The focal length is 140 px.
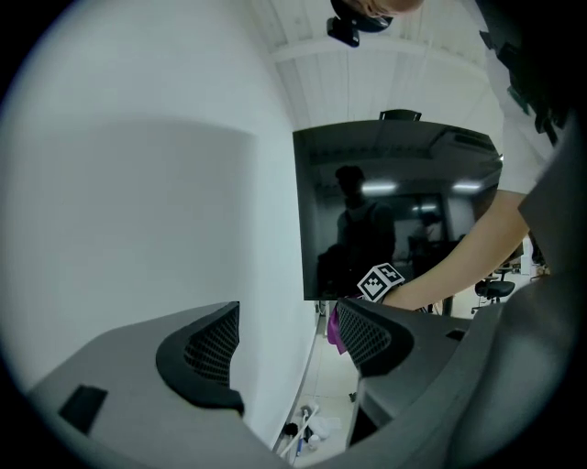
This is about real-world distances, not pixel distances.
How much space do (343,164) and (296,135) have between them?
0.860 ft

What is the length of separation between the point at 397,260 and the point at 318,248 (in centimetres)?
27.2

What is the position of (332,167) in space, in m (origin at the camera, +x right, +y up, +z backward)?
(0.156, 0.251, -0.498)

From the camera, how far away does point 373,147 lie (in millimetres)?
464

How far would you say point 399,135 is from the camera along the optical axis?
439 mm

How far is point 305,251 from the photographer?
18.75 inches

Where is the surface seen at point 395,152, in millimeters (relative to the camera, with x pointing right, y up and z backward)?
(417, 321, -436)

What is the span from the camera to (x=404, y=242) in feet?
1.29

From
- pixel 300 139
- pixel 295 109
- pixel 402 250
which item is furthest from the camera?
pixel 295 109

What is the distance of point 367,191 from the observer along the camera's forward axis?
1.478ft

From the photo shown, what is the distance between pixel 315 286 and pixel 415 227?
0.41 meters

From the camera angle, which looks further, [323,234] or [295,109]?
[295,109]

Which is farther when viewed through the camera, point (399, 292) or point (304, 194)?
point (304, 194)

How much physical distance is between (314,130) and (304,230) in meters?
0.46

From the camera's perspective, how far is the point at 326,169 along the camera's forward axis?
502 mm

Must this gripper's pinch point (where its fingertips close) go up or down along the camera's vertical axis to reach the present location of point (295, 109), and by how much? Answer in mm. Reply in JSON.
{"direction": "up", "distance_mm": 1622}

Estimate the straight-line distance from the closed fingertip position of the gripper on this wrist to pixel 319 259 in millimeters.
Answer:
364

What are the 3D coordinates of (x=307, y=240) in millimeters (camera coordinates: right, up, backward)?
(54, -30, -480)

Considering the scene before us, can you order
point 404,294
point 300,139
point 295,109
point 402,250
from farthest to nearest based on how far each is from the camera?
point 295,109, point 300,139, point 402,250, point 404,294

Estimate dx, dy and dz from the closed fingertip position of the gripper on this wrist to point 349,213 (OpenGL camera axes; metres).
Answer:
(0.192, 0.116, -0.347)

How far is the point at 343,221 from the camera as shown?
0.46 meters

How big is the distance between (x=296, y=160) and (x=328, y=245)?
363 mm

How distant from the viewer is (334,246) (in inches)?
17.92

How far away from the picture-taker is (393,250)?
399 millimetres

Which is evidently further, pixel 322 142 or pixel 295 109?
pixel 295 109

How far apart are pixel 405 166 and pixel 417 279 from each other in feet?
1.42
